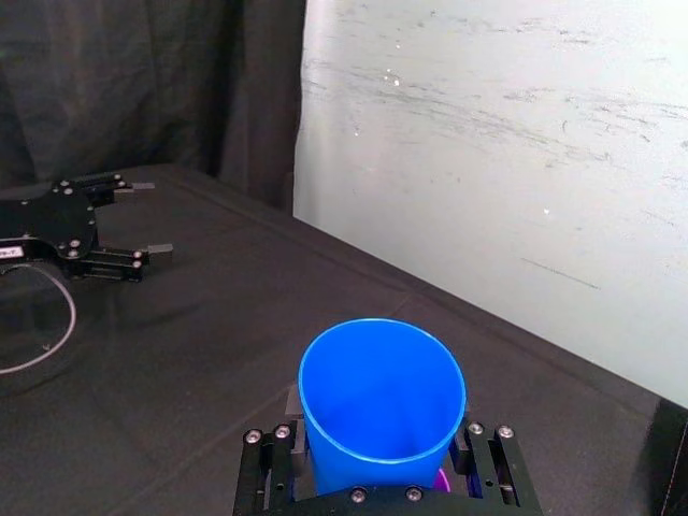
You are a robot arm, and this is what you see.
[INFO] point column 507, row 91 camera range: 63 centimetres
[INFO] camera-nearest of the blue cup located at column 381, row 404 and point column 58, row 147: the blue cup located at column 381, row 404
[INFO] sensor-to-point column 288, row 173 distance: 87 centimetres
[INFO] depth to point column 573, row 184: 61 centimetres
[INFO] point column 343, row 154 depth: 90 centimetres
[INFO] farther-by point column 109, row 330 vs point column 577, row 434: 6 centimetres
